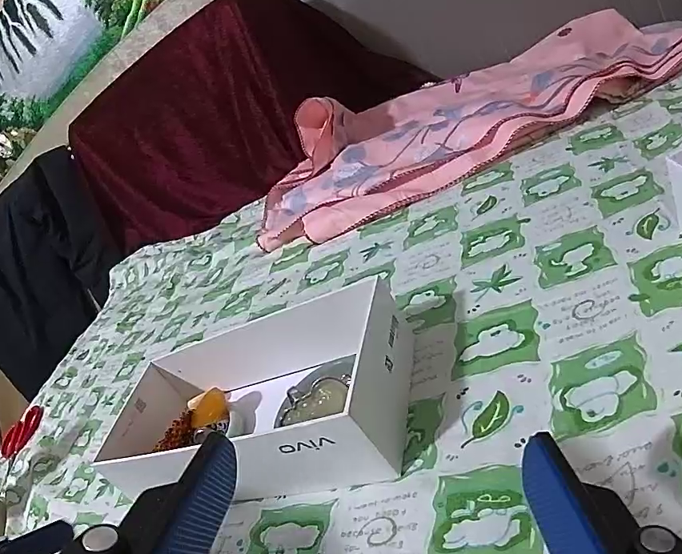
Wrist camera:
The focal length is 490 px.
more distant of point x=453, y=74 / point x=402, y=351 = point x=453, y=74
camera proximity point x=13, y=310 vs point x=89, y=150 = point x=89, y=150
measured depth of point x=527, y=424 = 182 millimetres
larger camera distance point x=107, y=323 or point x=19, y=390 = point x=19, y=390
